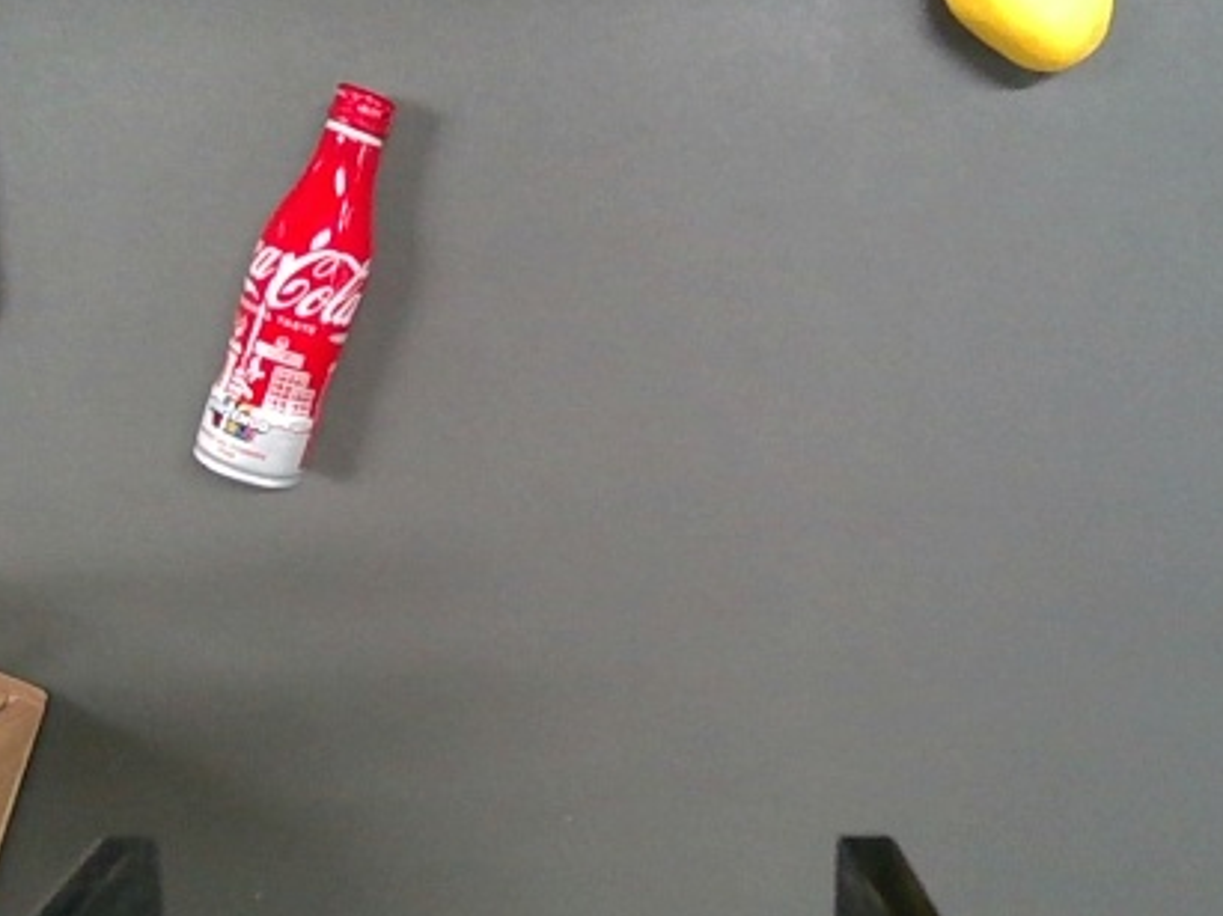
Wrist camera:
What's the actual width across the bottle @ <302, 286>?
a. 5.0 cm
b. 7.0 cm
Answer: a. 5.0 cm
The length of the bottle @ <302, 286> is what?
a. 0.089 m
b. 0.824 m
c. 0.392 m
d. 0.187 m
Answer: d. 0.187 m
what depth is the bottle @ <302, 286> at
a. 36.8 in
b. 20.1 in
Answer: b. 20.1 in
